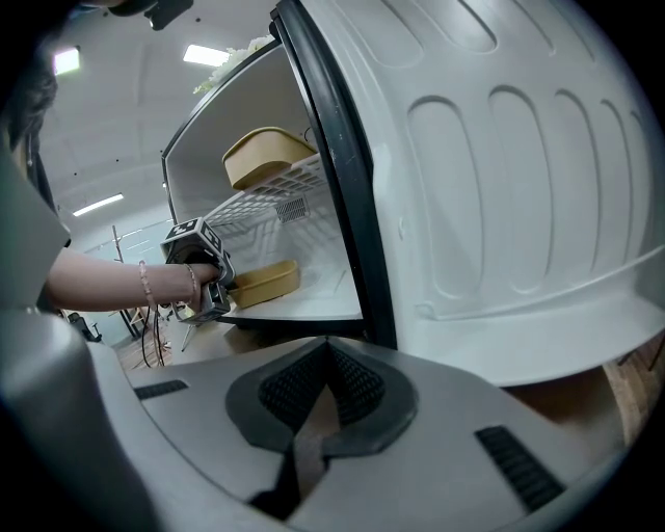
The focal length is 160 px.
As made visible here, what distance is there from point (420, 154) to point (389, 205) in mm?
63

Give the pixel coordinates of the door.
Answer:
[499, 188]

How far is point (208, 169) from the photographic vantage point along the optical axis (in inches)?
13.46

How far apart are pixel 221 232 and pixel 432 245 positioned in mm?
480

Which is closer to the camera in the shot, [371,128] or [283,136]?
[371,128]

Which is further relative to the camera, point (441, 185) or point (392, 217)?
point (441, 185)

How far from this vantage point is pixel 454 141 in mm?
70

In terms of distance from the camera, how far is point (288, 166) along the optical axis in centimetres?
19.5

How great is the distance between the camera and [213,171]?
360mm

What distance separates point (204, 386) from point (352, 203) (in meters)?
0.13

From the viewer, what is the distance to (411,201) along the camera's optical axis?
0.09m

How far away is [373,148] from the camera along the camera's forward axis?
0.08m

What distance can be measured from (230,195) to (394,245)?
527 millimetres

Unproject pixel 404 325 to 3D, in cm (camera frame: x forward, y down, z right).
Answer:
(8.2, 3.8, 4.3)

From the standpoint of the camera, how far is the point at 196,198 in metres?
0.32

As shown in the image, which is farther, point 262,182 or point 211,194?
point 211,194

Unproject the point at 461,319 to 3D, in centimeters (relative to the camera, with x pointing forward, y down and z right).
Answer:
(10.5, 5.0, 11.1)

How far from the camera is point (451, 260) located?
0.10m
